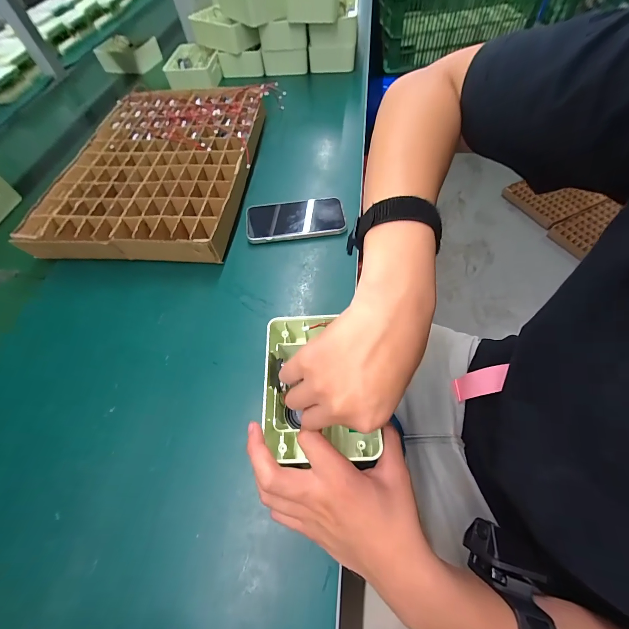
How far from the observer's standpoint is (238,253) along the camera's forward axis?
0.439 m

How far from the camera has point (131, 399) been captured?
1.085 ft

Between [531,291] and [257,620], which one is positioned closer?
[257,620]

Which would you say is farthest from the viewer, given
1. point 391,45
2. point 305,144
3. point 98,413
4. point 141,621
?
point 391,45

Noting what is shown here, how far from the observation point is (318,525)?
0.240 m

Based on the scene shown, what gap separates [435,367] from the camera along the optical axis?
1.504ft

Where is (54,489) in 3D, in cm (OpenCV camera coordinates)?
(-25.1, 17.0, 29.2)

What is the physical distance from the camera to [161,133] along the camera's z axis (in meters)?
0.532

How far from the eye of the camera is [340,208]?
45.9cm

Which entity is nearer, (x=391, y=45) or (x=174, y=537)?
(x=174, y=537)

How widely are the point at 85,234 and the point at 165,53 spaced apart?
0.751 m

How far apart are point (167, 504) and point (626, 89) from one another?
45.7 cm

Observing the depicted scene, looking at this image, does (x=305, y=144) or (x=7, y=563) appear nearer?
(x=7, y=563)

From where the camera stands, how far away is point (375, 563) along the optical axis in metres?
0.224

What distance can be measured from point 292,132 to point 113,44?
26.59 inches

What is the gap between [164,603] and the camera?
245 mm

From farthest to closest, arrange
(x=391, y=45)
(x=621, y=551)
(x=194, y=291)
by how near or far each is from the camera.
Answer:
1. (x=391, y=45)
2. (x=194, y=291)
3. (x=621, y=551)

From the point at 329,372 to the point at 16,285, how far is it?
1.686 ft

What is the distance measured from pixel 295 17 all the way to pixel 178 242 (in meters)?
0.570

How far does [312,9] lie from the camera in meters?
0.591

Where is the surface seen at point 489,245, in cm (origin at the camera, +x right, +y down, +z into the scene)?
(77.3, -30.6, 133.0)

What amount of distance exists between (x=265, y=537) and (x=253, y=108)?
66.5cm

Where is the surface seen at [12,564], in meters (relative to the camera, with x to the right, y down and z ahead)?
(-0.260, 0.216, 0.260)
